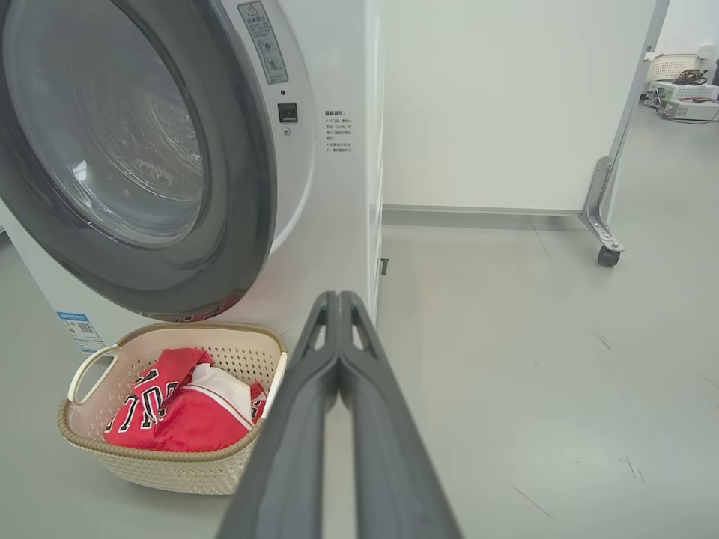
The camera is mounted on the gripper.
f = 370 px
The surface at (x=15, y=487) sits forty-five centimetres from the camera.
Comparing how far the surface at (x=660, y=77) and the surface at (x=592, y=336) are from the camera, the nearer is the surface at (x=592, y=336).
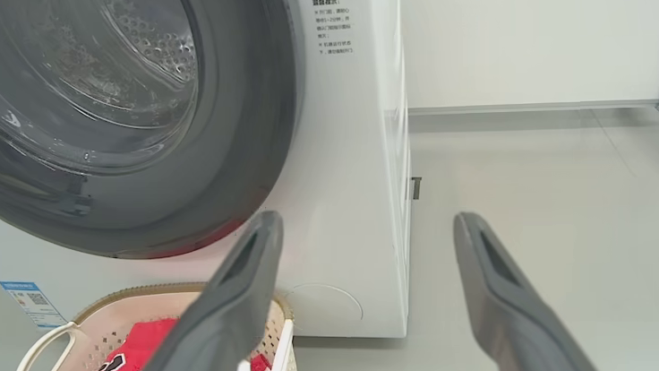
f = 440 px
The surface at (x=92, y=157) sits forty-six centimetres from the camera.
Comparing how far the surface at (x=432, y=317) and the surface at (x=59, y=46) are from the camera, the nearer is the surface at (x=59, y=46).
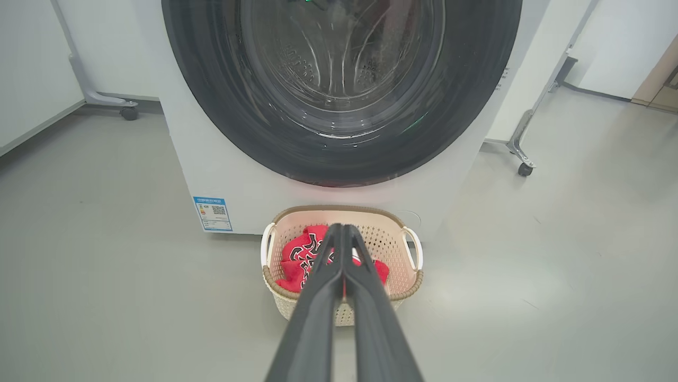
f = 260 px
The surface at (x=607, y=25) sits two hundred fourteen centimetres from the camera.
Comparing how far the surface at (x=212, y=241) and the surface at (x=430, y=95) are from the camera, the nearer is the surface at (x=430, y=95).
